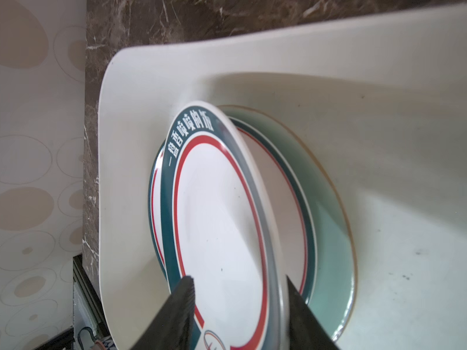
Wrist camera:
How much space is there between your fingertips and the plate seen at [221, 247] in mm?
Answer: 51
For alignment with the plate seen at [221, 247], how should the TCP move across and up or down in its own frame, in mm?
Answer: left 8 / down 23
